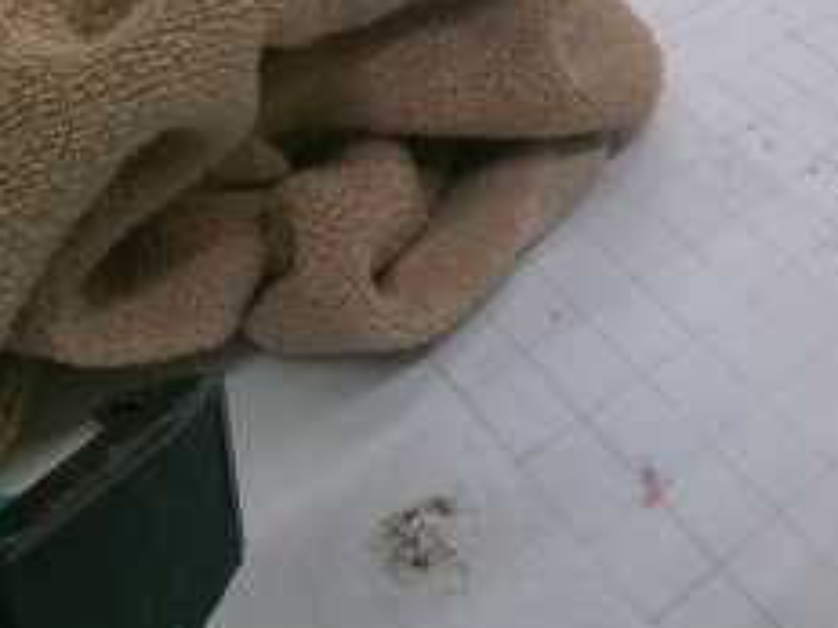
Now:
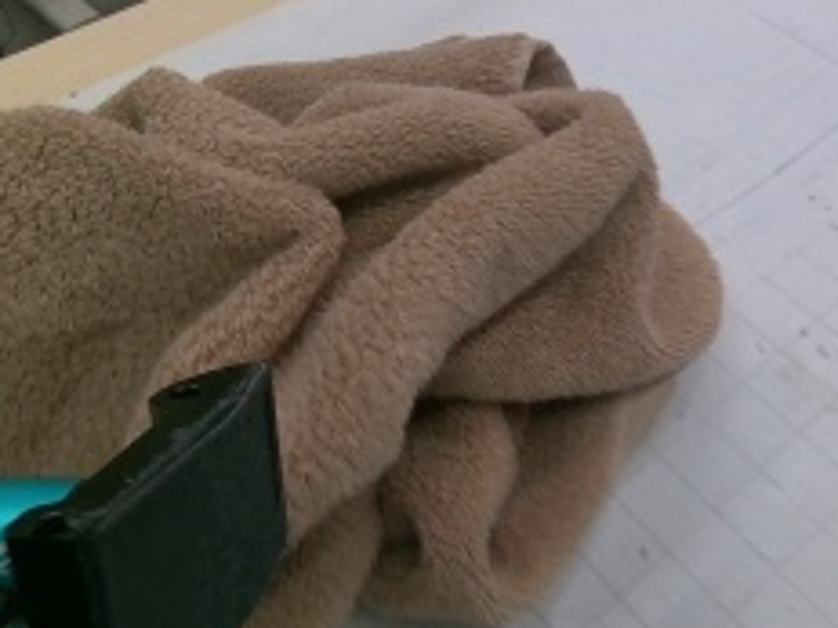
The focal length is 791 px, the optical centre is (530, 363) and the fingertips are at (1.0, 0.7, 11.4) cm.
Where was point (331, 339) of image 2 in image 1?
out of view
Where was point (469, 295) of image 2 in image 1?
out of view
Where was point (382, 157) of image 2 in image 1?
out of view
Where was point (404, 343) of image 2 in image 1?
out of view
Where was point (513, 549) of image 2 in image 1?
[407, 283]
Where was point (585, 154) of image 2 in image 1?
out of view
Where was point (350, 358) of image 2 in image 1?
out of view
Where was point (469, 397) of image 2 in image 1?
[371, 128]
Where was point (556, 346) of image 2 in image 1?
[462, 73]
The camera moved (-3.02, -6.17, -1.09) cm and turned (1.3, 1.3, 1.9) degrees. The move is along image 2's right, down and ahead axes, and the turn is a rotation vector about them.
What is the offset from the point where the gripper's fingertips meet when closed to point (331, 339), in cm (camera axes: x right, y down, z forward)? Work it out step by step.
Same point in image 1: out of view, so can't triangulate
Estimated depth ≈ 16.0 cm
Right of the camera = (x − centre x) × depth ÷ focal length = (331 − 530) × 16.0 ÷ 791 = -4.0 cm
Down from the camera = (y − centre y) × depth ÷ focal length = (339 − 363) × 16.0 ÷ 791 = -0.5 cm
From the fingertips = (right, down, depth) − fingertips = (-4.0, -0.5, 16.0) − (1.0, 0.7, 11.4) = (-5.0, -1.2, 4.6) cm
Between the fingers? no
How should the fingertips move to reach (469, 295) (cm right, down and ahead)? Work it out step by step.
Same point in image 1: out of view, so can't triangulate
Estimated depth ≈ 17.4 cm
Right of the camera = (x − centre x) × depth ÷ focal length = (469 − 530) × 17.4 ÷ 791 = -1.3 cm
Down from the camera = (y − centre y) × depth ÷ focal length = (295 − 363) × 17.4 ÷ 791 = -1.5 cm
From the fingertips = (right, down, depth) − fingertips = (-1.3, -1.5, 17.4) − (1.0, 0.7, 11.4) = (-2.3, -2.2, 6.0) cm
Between the fingers? no
